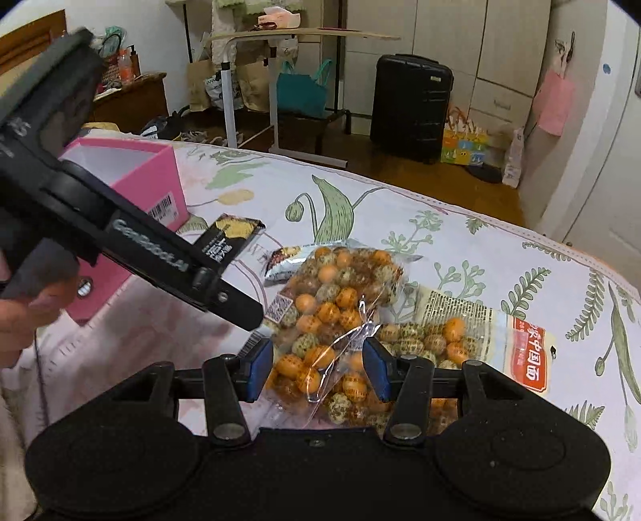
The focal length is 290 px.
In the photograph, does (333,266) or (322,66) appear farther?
(322,66)

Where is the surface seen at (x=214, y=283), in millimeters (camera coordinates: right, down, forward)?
(-50, 3, 139)

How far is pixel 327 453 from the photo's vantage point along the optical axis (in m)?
0.053

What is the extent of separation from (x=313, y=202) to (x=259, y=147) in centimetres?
96.4

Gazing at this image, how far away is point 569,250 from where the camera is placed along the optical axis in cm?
33.0

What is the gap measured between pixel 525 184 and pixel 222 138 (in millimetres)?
1571

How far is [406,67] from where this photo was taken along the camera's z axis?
1.038m

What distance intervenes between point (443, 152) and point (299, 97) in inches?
30.58

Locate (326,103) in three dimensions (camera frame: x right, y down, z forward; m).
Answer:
(0.044, -0.933, 1.408)

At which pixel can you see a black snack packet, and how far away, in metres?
[225,235], 0.318 metres

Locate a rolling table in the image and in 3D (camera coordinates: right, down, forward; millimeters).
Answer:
(300, 31), at (-48, -682, 619)

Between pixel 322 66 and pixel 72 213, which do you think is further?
pixel 322 66

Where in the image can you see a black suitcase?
(411, 103)

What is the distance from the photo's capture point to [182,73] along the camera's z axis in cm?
137.2

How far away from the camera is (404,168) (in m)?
1.330

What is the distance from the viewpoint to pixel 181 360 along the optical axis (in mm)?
229

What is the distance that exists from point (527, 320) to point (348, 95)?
152.0cm

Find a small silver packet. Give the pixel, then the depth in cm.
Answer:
[283,259], 28.1 cm

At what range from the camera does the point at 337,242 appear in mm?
325

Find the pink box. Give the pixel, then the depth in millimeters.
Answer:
(127, 176), 241 millimeters

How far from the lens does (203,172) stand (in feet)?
1.440

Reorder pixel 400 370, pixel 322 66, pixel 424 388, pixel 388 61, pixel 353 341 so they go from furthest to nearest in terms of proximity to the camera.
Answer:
pixel 322 66 → pixel 388 61 → pixel 353 341 → pixel 400 370 → pixel 424 388
